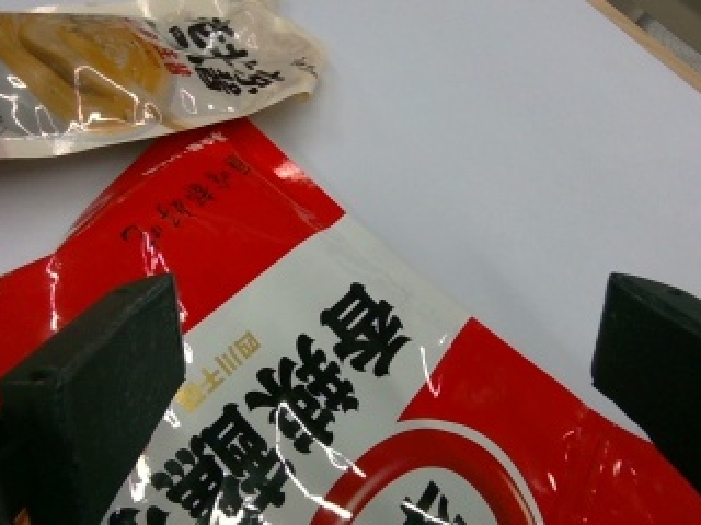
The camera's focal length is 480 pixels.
(1) Is the red pouch at [323, 362] further away from the camera than the spot at [677, 232]?
[A] No [B] Yes
Solution: A
(2) Find the distance between the spot at [377, 25] and the camera.
[A] 76.5 centimeters [B] 14.7 centimeters [C] 44.1 centimeters [D] 25.4 centimeters
Solution: D
(3) The spot at [55, 307] is how far from the camera?
[A] 10.8 centimeters [B] 6.4 centimeters [C] 3.8 centimeters [D] 18.0 centimeters
Solution: A
